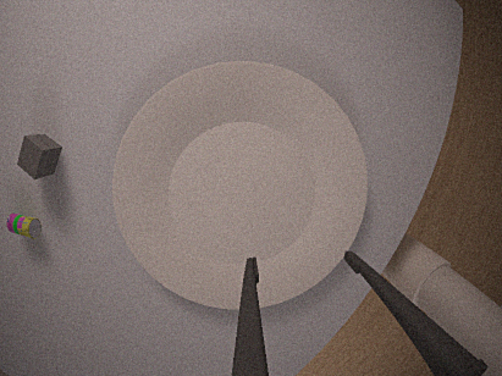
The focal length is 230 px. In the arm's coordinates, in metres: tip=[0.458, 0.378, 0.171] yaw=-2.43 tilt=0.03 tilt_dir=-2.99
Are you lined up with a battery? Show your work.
Battery: at (23, 226)
Where the gripper would land: (279, 218)
Error right in the image ≈ -0.298 m
Error up in the image ≈ -0.004 m
Image right, in the arm's axes = (cos(yaw), sin(yaw)) = (cos(-2.43), sin(-2.43)) = (-0.757, -0.653)
Image up, in the arm's axes = (-sin(yaw), cos(yaw)) = (0.653, -0.757)
Move = error right × image right + error up × image up = -0.298 × (-0.757, -0.653) + (-0.004) × (0.653, -0.757) = (0.223, 0.198) m
Target = tip + move = (0.458, 0.378) + (0.223, 0.198) = (0.681, 0.576) m
Length of the move = √(0.223² + 0.198²) = 0.298 m
Lined up (within 0.02 m)? 0.298 ≥ 0.02, so no
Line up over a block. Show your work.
Block: at (39, 155)
Where the gripper would land: (279, 218)
Error right in the image ≈ -0.233 m
Error up in the image ≈ 0.076 m
Image right, in the arm's axes = (cos(yaw), sin(yaw)) = (cos(-2.43), sin(-2.43)) = (-0.757, -0.653)
Image up, in the arm's axes = (-sin(yaw), cos(yaw)) = (0.653, -0.757)
Move = error right × image right + error up × image up = -0.233 × (-0.757, -0.653) + 0.076 × (0.653, -0.757) = (0.226, 0.095) m
Target = tip + move = (0.458, 0.378) + (0.226, 0.095) = (0.684, 0.473) m
Length of the move = √(0.226² + 0.095²) = 0.245 m
Lined up before moving (within 0.02 m)? 0.245 ≥ 0.02, so no
